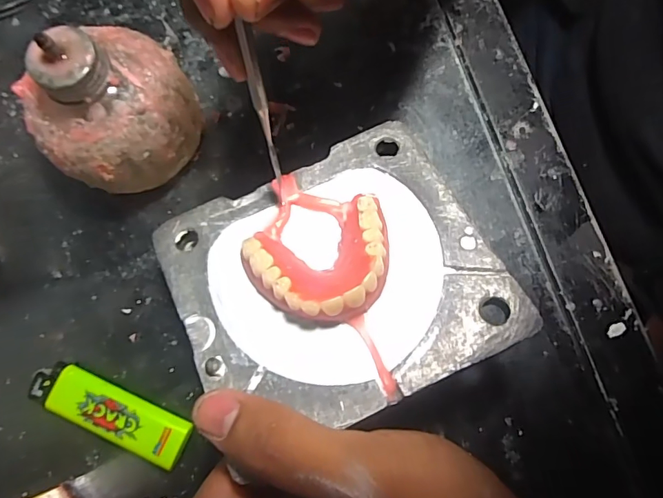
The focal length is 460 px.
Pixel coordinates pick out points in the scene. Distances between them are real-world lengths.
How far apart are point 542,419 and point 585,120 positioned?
0.860ft

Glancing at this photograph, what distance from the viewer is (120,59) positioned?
20.9 cm

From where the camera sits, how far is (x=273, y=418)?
0.158 m

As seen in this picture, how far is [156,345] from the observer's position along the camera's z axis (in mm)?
235

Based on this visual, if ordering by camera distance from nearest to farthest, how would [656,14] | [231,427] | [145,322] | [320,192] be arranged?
[231,427] → [320,192] → [145,322] → [656,14]

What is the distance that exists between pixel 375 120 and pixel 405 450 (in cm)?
17.6

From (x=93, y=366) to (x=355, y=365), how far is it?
14.0 centimetres

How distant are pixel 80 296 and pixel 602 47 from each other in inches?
15.86

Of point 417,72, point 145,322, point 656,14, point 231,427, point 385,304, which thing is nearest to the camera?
point 231,427

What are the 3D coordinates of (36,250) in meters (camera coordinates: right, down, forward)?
(-0.158, 0.001, 0.249)

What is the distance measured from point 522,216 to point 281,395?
16.0 centimetres

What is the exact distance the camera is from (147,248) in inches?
9.77

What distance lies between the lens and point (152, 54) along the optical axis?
8.56 inches

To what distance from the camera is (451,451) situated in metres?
0.157

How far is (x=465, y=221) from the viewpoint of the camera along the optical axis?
0.197 metres

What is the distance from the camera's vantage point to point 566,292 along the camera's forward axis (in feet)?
0.790

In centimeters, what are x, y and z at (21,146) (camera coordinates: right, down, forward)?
(-17.2, -5.7, 25.8)

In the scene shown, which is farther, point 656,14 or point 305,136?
point 656,14

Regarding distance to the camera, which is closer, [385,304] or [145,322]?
[385,304]

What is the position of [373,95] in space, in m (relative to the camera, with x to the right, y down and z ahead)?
(0.024, -0.087, 0.264)

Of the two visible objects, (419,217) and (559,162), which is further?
(559,162)

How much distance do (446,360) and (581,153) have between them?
28.4 cm

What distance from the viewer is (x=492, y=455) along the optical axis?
0.223 meters
